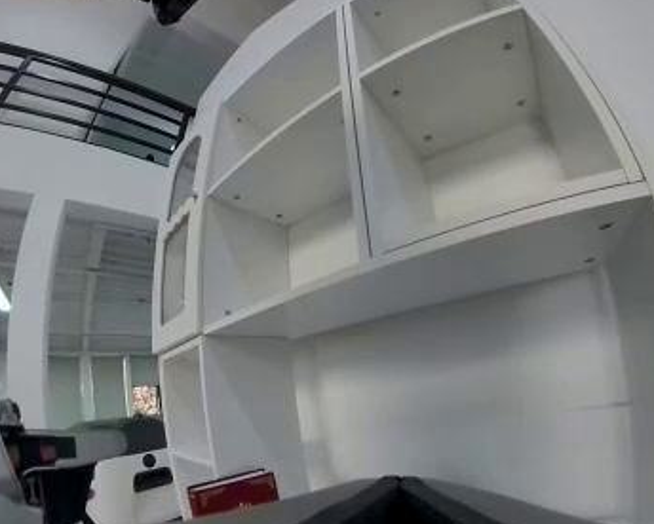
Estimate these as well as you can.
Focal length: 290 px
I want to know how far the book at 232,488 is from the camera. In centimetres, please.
The camera is 41.1 centimetres from the book at 232,488.
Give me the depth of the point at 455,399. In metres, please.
Estimated at 0.458 metres.
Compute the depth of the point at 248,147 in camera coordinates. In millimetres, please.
The depth is 828 millimetres.
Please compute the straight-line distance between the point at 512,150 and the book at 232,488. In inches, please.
approx 31.8 inches
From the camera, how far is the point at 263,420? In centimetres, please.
Estimated at 56.0 centimetres.
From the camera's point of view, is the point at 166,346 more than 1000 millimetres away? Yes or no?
No.
